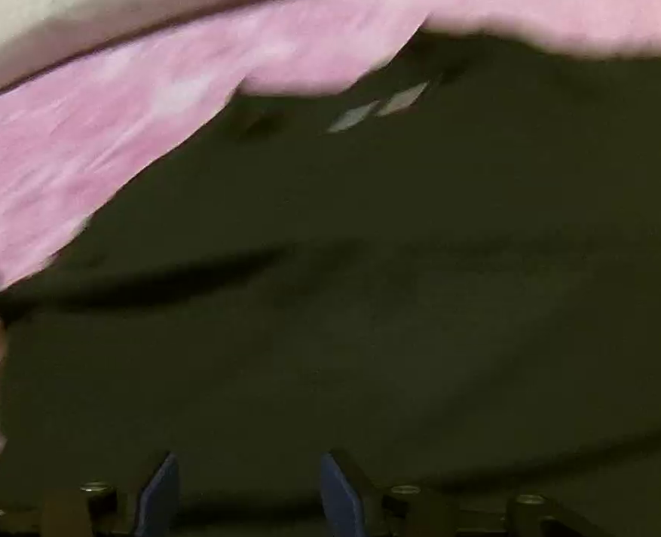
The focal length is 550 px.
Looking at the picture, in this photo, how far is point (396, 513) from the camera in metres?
0.098

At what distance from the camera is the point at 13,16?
1.847 ft

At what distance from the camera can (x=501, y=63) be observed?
39.6 centimetres

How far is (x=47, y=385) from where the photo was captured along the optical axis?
29.3 cm

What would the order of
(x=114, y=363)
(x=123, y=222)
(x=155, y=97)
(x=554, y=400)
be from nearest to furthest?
(x=554, y=400) < (x=114, y=363) < (x=123, y=222) < (x=155, y=97)

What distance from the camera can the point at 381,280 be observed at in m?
0.306

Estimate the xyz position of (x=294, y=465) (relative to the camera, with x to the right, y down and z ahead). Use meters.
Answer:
(-0.015, 0.088, 0.240)

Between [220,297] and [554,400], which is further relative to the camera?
[220,297]

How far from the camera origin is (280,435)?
25.3 cm

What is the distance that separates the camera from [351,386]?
0.265 metres

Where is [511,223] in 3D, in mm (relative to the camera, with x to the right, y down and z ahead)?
(106, -27, 317)

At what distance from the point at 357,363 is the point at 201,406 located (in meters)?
0.081

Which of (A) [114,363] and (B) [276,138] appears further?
(B) [276,138]

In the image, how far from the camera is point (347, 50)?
488mm

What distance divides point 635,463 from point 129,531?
0.725ft

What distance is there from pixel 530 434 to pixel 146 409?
0.625 ft

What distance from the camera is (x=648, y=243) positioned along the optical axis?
0.293m

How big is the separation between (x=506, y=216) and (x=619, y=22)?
0.333 metres

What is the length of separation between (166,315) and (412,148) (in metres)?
0.194

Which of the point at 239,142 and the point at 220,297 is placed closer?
the point at 220,297

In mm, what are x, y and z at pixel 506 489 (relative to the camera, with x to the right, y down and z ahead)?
(78, 91, 220)

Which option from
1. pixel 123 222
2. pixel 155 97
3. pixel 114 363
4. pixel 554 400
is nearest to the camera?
pixel 554 400

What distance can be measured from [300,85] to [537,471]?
35.5 cm
